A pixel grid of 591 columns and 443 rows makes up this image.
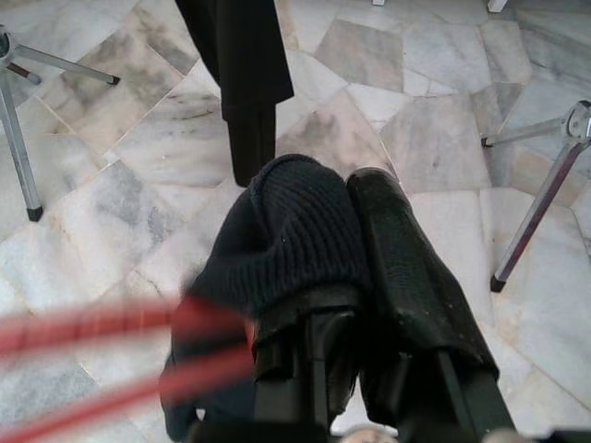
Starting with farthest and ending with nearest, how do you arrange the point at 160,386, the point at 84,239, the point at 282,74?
1. the point at 84,239
2. the point at 282,74
3. the point at 160,386

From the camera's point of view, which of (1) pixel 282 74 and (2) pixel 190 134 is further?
(2) pixel 190 134

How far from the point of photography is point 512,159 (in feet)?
3.13

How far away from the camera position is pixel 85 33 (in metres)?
1.10

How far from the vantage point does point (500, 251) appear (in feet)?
2.79

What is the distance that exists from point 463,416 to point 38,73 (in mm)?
1291

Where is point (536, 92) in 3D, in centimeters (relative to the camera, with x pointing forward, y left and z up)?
(105.2, -67.9, 34.9)

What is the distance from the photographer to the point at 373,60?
3.587 feet

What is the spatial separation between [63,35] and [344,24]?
84.0 cm

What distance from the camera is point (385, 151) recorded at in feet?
3.13

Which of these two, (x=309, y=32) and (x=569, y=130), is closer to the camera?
(x=569, y=130)

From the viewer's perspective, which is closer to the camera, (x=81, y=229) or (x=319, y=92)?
(x=81, y=229)

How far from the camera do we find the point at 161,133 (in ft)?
3.14

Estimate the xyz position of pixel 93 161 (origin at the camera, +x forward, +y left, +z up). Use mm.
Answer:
(916, 498, 136)

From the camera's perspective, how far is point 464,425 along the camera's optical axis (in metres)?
0.06

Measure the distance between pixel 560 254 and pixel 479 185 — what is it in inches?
9.19

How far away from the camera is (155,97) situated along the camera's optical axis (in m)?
1.00

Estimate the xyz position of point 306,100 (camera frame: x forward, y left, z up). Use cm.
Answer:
(102.1, -2.7, 31.8)

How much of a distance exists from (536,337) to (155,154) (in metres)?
0.95

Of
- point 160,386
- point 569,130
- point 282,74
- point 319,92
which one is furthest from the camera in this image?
point 319,92

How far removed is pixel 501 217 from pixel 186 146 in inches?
30.96

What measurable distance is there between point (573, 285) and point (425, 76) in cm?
65.6

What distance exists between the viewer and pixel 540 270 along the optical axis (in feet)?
2.74
